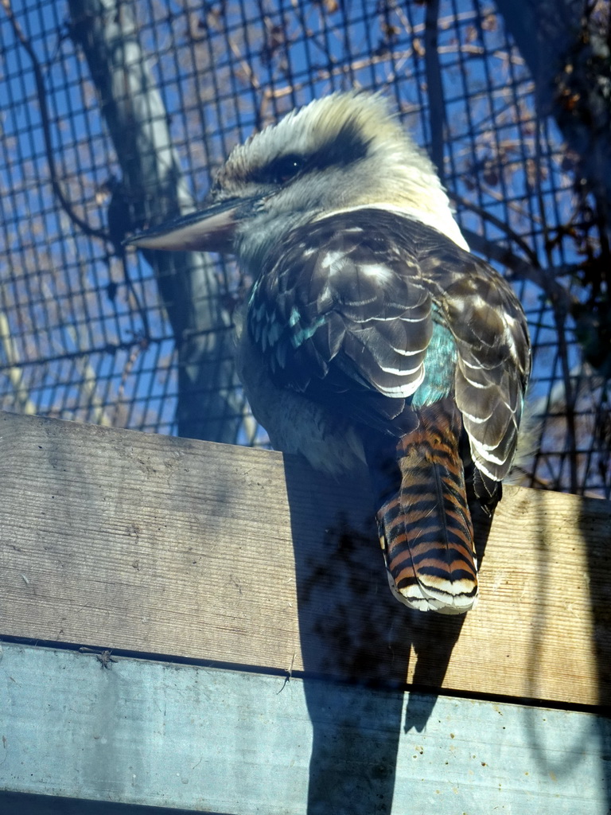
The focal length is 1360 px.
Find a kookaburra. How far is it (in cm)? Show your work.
Pixel: (371, 329)
Edges: (286, 116), (473, 602)
Apparent size = sqrt((473 - 286)^2 + (602 - 116)^2) = 521 px
Actual size ≈ 33.0 cm
Depth = focal length * actual size / apparent size = 1360 * 33.0 / 521 = 86.1 cm
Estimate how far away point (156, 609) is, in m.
0.766
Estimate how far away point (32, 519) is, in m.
0.759
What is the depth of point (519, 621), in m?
0.821
